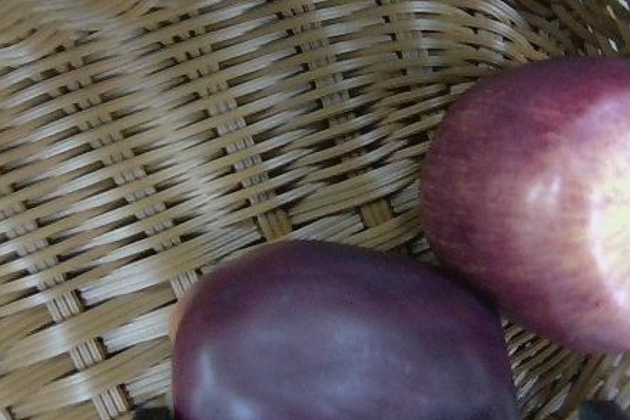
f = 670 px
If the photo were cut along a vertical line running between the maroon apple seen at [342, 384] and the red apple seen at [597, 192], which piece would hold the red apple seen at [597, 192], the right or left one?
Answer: Right
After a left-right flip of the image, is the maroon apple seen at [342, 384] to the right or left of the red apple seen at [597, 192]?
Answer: Right
